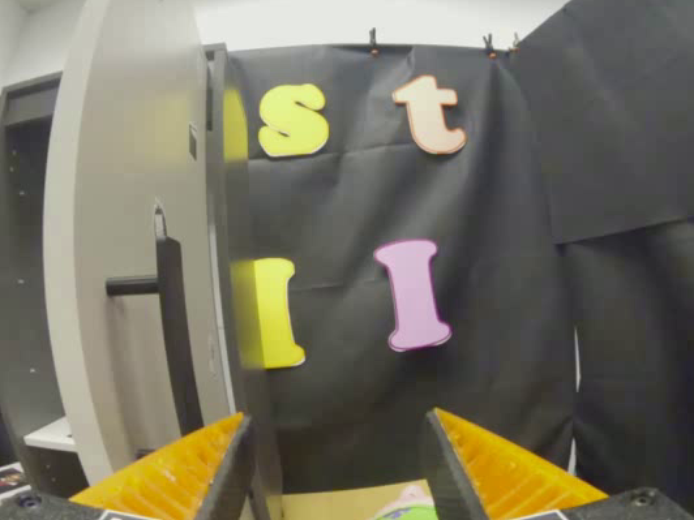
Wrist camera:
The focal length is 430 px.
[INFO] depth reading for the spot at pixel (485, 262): 39.9 inches.
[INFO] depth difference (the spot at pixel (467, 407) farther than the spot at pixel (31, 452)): 21.3 inches.
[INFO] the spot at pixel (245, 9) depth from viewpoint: 51.3 inches.
